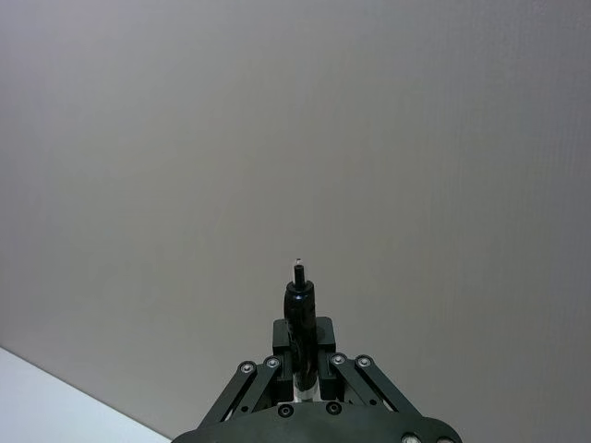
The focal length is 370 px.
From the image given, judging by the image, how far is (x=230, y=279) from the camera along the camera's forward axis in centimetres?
35.9

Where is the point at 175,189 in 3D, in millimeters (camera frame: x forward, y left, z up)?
(372, 120, 33)

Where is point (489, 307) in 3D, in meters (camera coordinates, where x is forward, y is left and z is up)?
(0.241, -0.131, -0.058)

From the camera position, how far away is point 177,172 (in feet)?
1.20

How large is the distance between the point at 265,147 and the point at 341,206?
0.08 meters

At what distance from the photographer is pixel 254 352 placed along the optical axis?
1.192 ft

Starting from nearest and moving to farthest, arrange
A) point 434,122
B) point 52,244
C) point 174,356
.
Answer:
point 434,122, point 174,356, point 52,244

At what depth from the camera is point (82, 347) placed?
547mm

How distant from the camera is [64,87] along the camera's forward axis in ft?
1.42

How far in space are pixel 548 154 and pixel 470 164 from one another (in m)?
0.04

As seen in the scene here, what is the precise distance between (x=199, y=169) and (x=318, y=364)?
0.26 m

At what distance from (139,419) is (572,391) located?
0.51 metres

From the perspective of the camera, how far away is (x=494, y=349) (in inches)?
9.65

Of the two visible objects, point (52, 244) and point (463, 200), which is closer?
point (463, 200)

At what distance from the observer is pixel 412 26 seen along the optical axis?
229 mm

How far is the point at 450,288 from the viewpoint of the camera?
0.826ft

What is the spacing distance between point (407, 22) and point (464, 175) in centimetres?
10.5

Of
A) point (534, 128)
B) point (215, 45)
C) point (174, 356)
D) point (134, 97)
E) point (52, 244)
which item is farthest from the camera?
point (52, 244)

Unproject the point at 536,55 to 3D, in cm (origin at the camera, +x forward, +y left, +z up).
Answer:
(20.1, -13.6, 9.3)

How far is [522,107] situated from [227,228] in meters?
0.25

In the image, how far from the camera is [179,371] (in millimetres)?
435

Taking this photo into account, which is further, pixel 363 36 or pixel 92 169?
pixel 92 169

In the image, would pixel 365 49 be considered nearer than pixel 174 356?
Yes
